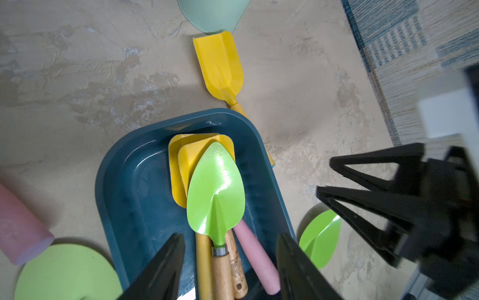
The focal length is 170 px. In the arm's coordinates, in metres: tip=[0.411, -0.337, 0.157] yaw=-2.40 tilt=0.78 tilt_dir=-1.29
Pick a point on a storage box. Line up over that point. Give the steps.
Storage box: pixel (140, 187)
Spot straight below the gripper: (195, 213)
Offset right in the image ~ -0.058 m
Offset up in the image ~ 0.026 m
Image right, in the arm's axes = (cos(yaw), sin(yaw)) = (cos(-2.40), sin(-2.40)) = (-0.737, -0.675)
Image up, in the arm's axes = (-sin(yaw), cos(yaw)) = (0.675, -0.737)
Move = offset right * image right + offset up * image up = -0.058 * (-0.737, -0.675) + 0.026 * (0.675, -0.737) = (0.060, 0.020) m
New position = tip + move = (0.411, -0.337) + (0.060, 0.020) = (0.471, -0.317) m
Distance to move = sqrt(0.060**2 + 0.020**2) = 0.063 m
Already lined up (within 0.02 m)? 0.063 >= 0.02, so no
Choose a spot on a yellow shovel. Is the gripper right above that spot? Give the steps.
Yellow shovel: pixel (220, 67)
Spot straight below the gripper: (195, 213)
Offset right in the image ~ 0.033 m
Offset up in the image ~ 0.187 m
Image right, in the arm's axes = (cos(yaw), sin(yaw)) = (cos(-2.40), sin(-2.40)) = (-0.737, -0.675)
Image up, in the arm's axes = (-sin(yaw), cos(yaw)) = (0.675, -0.737)
Move = offset right * image right + offset up * image up = 0.033 * (-0.737, -0.675) + 0.187 * (0.675, -0.737) = (0.102, -0.160) m
New position = tip + move = (0.411, -0.337) + (0.102, -0.160) = (0.513, -0.497) m
Distance to move = sqrt(0.102**2 + (-0.160)**2) = 0.190 m
Lined up (within 0.02 m)? 0.190 >= 0.02, so no
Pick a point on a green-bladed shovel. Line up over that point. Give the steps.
Green-bladed shovel: pixel (216, 187)
Spot straight below the gripper: (195, 213)
Offset right in the image ~ 0.021 m
Offset up in the image ~ 0.026 m
Image right, in the arm's axes = (cos(yaw), sin(yaw)) = (cos(-2.40), sin(-2.40)) = (-0.737, -0.675)
Image up, in the arm's axes = (-sin(yaw), cos(yaw)) = (0.675, -0.737)
Move = offset right * image right + offset up * image up = 0.021 * (-0.737, -0.675) + 0.026 * (0.675, -0.737) = (0.002, -0.033) m
New position = tip + move = (0.411, -0.337) + (0.002, -0.033) = (0.413, -0.370) m
Distance to move = sqrt(0.002**2 + (-0.033)**2) = 0.033 m
Already lined up (within 0.02 m)? 0.033 >= 0.02, so no
